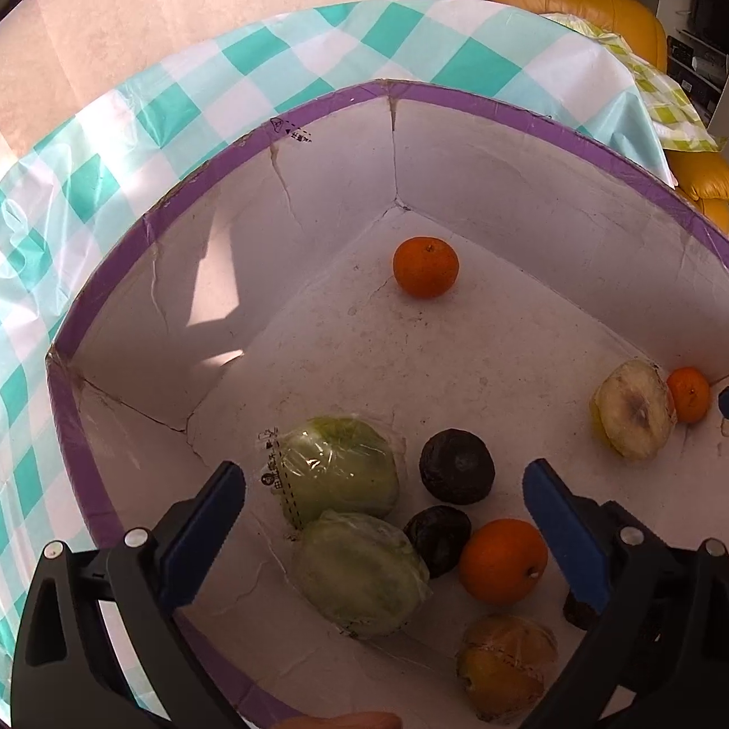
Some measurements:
Query: Taking the top-left corner as the origin, which would have the minimum y pixel coordinate, the orange fruit located at 425,264 or the dark wrinkled fruit located at 437,533?
Result: The orange fruit
Query: With y measured upward from the image's bottom edge, is the y of the dark wrinkled fruit located at 437,533 less than the y of the orange fruit located at 425,264?
Result: Yes
